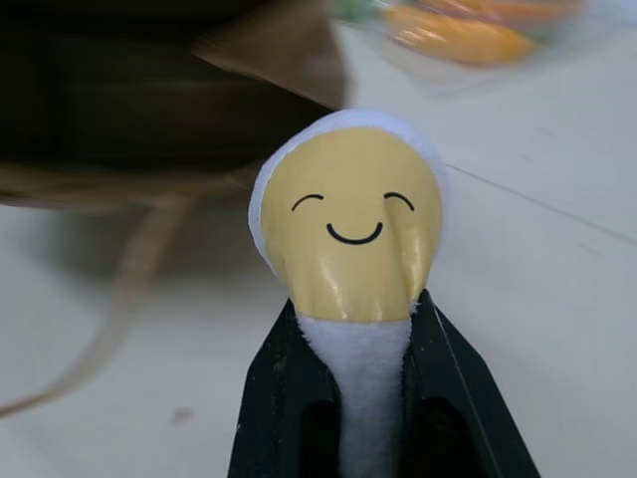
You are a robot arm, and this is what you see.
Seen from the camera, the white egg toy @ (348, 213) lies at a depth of 7.1 cm.
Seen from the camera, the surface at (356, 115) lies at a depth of 9.1 cm.
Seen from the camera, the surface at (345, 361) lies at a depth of 6.2 cm.
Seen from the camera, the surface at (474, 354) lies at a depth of 6.4 cm.
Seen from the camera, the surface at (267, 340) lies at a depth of 6.8 cm.
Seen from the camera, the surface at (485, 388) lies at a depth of 6.0 cm.
